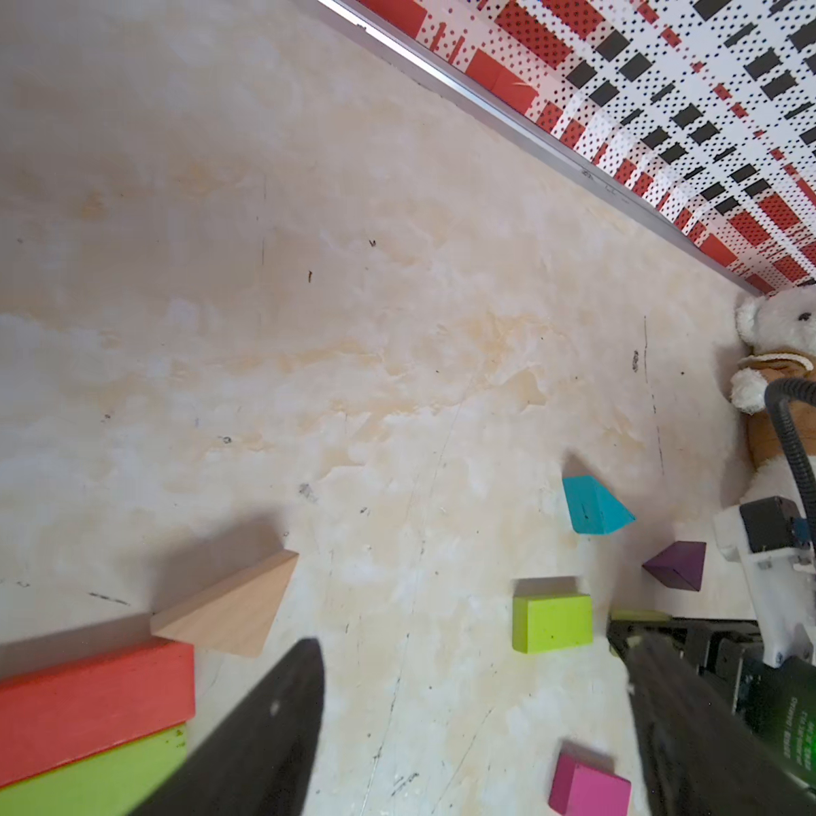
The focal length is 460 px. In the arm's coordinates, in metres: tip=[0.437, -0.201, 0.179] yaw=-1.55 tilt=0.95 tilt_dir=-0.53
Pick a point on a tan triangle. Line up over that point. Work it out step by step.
Tan triangle: pixel (233, 610)
Where the gripper would land: (275, 601)
Offset right in the image ≈ -0.023 m
Offset up in the image ≈ -0.001 m
Image right, in the arm's axes = (cos(yaw), sin(yaw)) = (cos(-1.55), sin(-1.55)) = (0.021, -1.000)
Image up, in the arm's axes = (-sin(yaw), cos(yaw)) = (1.000, 0.021)
Move = offset right × image right + offset up × image up = -0.023 × (0.021, -1.000) + (-0.001) × (1.000, 0.021) = (-0.001, 0.023) m
Goal = tip + move = (0.437, -0.201) + (-0.001, 0.023) = (0.436, -0.178) m
Distance to move = √((-0.001)² + 0.023²) = 0.023 m
Lined up already (within 0.02 m)? 0.023 ≥ 0.02, so no
